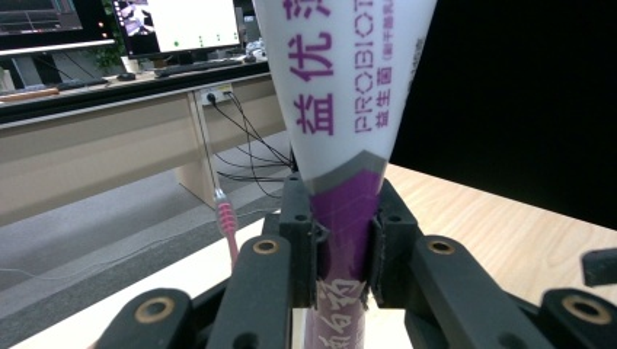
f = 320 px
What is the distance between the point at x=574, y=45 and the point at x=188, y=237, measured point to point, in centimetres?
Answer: 165.6 centimetres
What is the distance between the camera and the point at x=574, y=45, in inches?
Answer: 31.6 inches
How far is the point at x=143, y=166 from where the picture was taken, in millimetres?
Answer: 1458 millimetres
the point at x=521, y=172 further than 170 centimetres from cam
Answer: no
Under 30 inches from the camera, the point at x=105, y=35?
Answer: no
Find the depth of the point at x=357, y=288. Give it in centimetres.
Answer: 8.8 centimetres
